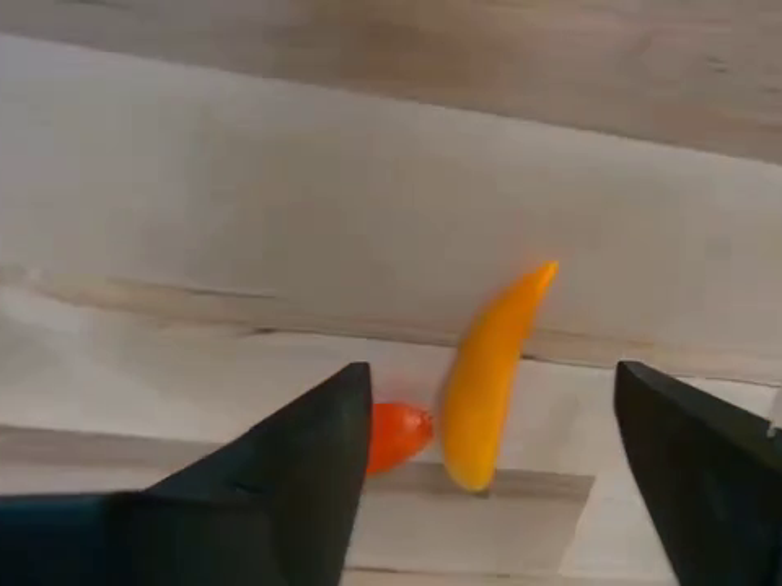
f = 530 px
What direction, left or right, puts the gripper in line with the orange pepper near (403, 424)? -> Left
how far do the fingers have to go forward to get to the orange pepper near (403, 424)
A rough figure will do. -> 0.01 m
